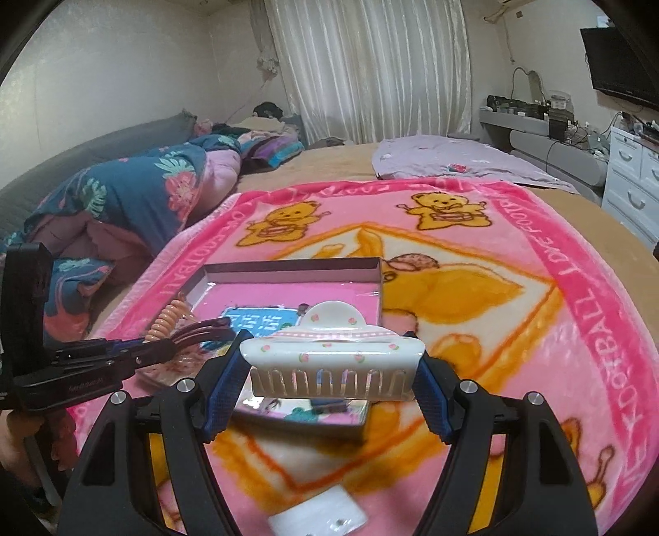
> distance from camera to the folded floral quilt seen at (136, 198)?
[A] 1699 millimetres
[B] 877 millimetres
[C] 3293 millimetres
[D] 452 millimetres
D
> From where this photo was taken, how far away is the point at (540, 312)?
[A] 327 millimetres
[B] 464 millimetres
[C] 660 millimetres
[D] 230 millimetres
D
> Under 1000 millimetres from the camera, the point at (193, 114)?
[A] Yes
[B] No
B
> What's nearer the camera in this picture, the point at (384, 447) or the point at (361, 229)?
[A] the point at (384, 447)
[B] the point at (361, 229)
A
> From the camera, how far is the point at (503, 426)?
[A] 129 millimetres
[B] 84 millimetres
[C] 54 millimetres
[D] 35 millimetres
C
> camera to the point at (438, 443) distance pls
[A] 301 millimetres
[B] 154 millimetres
B
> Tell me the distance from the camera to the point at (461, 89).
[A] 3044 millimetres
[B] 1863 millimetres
B
